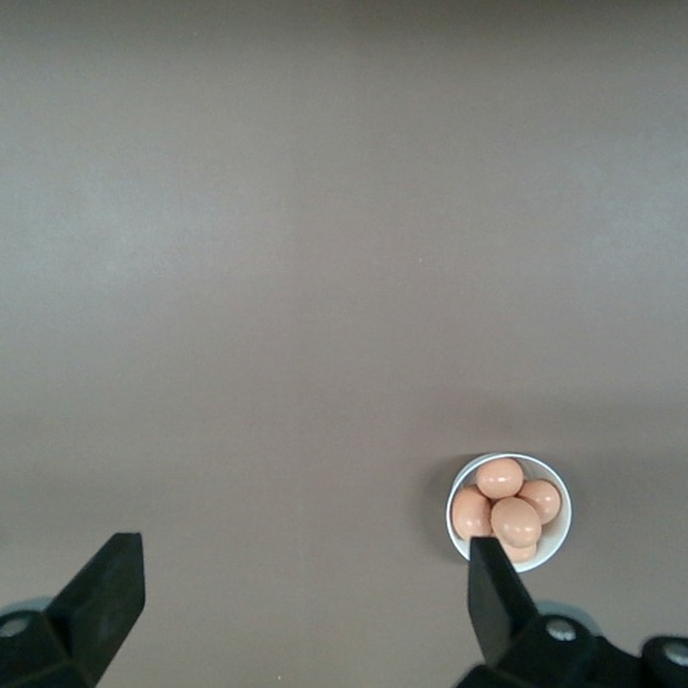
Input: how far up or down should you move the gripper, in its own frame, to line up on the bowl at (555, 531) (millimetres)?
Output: The TCP, moving up or down in the end effector's frame to center on the bowl at (555, 531), needs to go 159 mm down.
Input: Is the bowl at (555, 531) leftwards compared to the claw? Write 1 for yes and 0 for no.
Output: 0
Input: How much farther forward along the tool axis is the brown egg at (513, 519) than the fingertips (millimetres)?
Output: Counting only the direction the gripper points, the brown egg at (513, 519) is ahead of the jaw tips by 321 mm.
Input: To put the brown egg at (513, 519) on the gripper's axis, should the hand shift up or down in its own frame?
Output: In the tool frame, pointing straight at the brown egg at (513, 519) requires the gripper to move down.
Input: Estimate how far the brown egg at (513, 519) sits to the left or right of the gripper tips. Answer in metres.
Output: Measured sideways from the fingers, the position of the brown egg at (513, 519) is 0.164 m to the right.
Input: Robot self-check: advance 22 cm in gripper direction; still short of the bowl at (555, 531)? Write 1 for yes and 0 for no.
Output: 1
